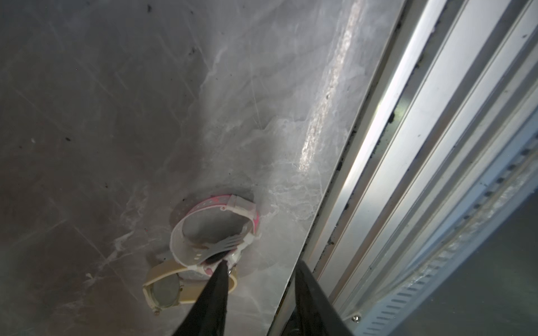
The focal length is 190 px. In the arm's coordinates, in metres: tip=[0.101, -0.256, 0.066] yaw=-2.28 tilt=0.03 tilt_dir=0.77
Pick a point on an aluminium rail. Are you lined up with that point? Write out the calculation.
Aluminium rail: at (378, 175)
Spot straight below the gripper: (265, 201)
Gap right in the image ≈ 0.080 m
Gap up in the image ≈ 0.022 m
Image right, in the arm's axes = (cos(yaw), sin(yaw)) = (cos(-2.28), sin(-2.28)) = (-0.651, -0.759)
Image up, in the arm's axes = (-sin(yaw), cos(yaw)) = (0.759, -0.651)
Move = gap right · image right + gap up · image up = 0.080 · (-0.651, -0.759) + 0.022 · (0.759, -0.651) = (-0.035, -0.075) m
Goal = tip + move = (0.101, -0.256) + (-0.035, -0.075) = (0.066, -0.331) m
Distance to move = √((-0.035)² + (-0.075)²) = 0.083 m
Lined up (within 0.02 m)? 0.083 ≥ 0.02, so no
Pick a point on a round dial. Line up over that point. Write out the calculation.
Round dial: at (164, 292)
Spot straight below the gripper: (265, 201)
Gap right in the image ≈ -0.088 m
Gap up in the image ≈ -0.078 m
Image right, in the arm's axes = (cos(yaw), sin(yaw)) = (cos(-2.28), sin(-2.28)) = (-0.651, -0.759)
Image up, in the arm's axes = (-sin(yaw), cos(yaw)) = (0.759, -0.651)
Move = gap right · image right + gap up · image up = -0.088 · (-0.651, -0.759) + (-0.078) · (0.759, -0.651) = (-0.002, 0.118) m
Goal = tip + move = (0.101, -0.256) + (-0.002, 0.118) = (0.099, -0.138) m
Distance to move = √((-0.002)² + 0.118²) = 0.118 m
Lined up before moving (within 0.02 m)? 0.118 ≥ 0.02, so no
